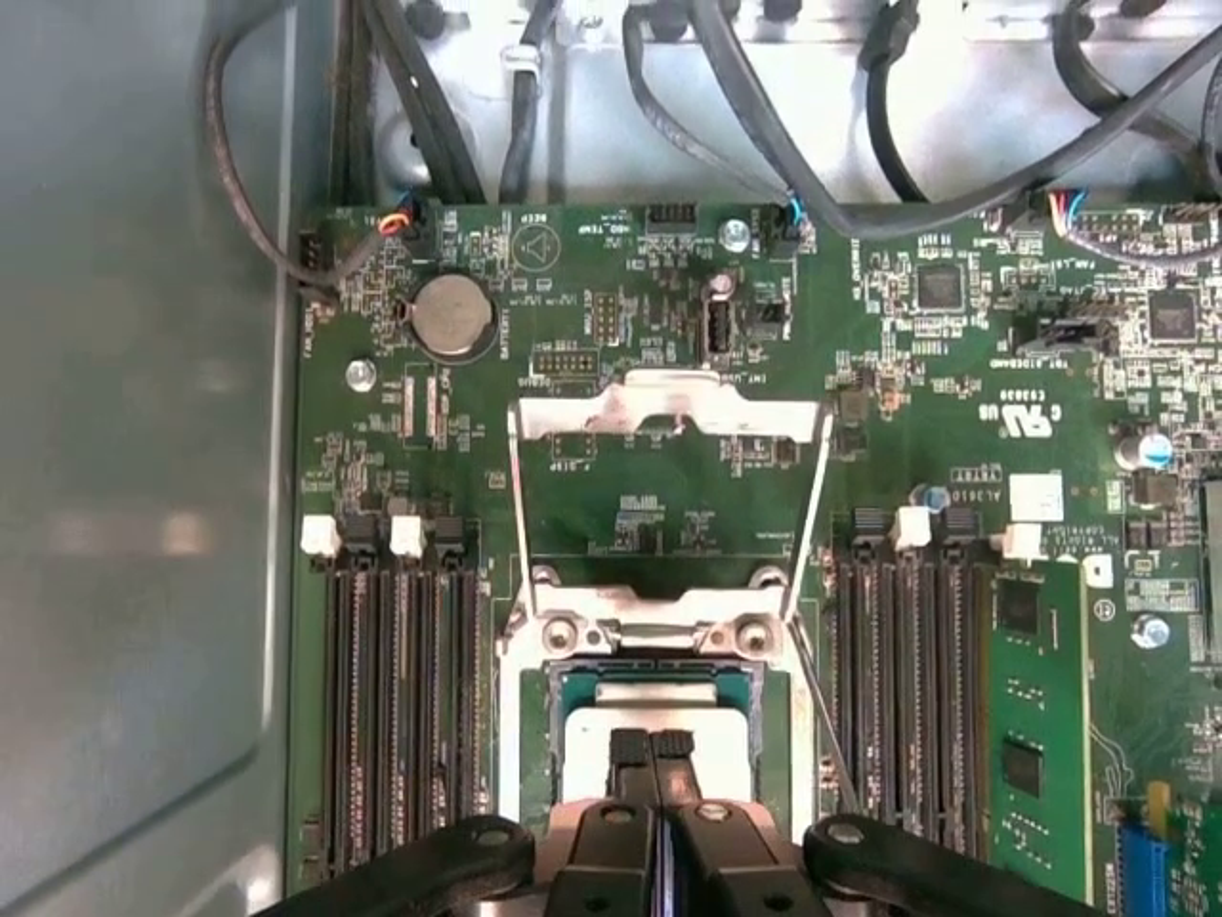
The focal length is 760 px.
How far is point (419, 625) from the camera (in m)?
0.184
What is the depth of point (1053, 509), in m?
0.186
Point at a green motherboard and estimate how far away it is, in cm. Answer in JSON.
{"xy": [1007, 606], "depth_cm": 16.9}
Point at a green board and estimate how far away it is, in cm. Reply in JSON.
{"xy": [898, 333], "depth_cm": 19.0}
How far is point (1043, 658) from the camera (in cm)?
15.9
